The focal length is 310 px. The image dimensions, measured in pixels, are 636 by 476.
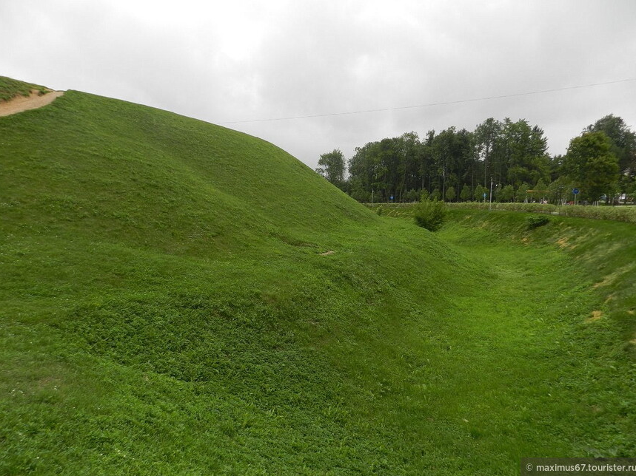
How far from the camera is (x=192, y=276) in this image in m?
11.7

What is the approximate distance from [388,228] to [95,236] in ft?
79.6

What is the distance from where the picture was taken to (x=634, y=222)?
2023 centimetres

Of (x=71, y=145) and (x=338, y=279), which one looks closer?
(x=338, y=279)

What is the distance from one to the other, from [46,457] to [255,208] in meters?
18.6

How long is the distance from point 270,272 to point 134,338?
20.7 feet

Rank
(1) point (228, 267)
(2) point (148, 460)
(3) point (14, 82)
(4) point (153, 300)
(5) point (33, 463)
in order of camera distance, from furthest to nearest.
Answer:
(3) point (14, 82)
(1) point (228, 267)
(4) point (153, 300)
(2) point (148, 460)
(5) point (33, 463)

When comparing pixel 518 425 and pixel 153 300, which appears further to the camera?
pixel 153 300

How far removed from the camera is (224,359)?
28.3ft

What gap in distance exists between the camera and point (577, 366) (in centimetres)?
998

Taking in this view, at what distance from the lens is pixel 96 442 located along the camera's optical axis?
497cm

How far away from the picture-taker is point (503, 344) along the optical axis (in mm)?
12056

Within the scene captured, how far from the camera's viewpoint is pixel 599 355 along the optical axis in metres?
10.1

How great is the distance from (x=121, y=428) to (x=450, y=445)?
725 centimetres

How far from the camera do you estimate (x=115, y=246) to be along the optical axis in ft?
40.5

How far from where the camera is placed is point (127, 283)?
10.3 metres

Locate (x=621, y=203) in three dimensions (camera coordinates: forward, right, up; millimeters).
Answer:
(62406, 61516, 6984)

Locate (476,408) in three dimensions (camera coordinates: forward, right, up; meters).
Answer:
(8.71, 4.48, -4.83)

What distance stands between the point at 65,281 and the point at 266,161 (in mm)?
24343

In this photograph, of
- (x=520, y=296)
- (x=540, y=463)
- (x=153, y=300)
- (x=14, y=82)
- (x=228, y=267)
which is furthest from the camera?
(x=14, y=82)

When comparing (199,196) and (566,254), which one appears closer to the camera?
(199,196)

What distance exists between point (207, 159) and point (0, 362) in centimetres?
2277

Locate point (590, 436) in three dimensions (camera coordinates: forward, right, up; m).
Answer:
(7.26, 6.42, -4.68)
